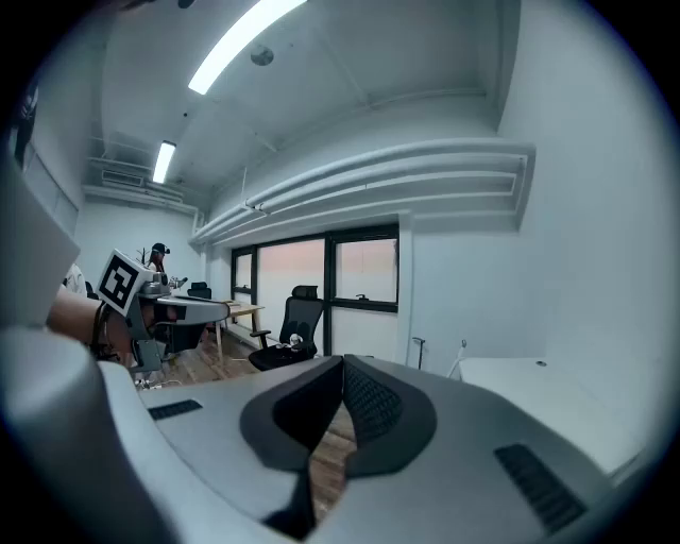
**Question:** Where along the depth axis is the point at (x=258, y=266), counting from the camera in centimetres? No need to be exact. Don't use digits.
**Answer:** Two hundred eighty-four centimetres.

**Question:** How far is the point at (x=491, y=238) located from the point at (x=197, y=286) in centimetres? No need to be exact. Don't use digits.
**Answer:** Four hundred fifty-eight centimetres.

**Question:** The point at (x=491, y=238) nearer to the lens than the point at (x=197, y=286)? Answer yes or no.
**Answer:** Yes.

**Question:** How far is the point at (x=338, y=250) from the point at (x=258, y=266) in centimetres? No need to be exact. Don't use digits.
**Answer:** One hundred seventy-five centimetres.

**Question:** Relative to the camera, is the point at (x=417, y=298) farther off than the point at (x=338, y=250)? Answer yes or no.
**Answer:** No.

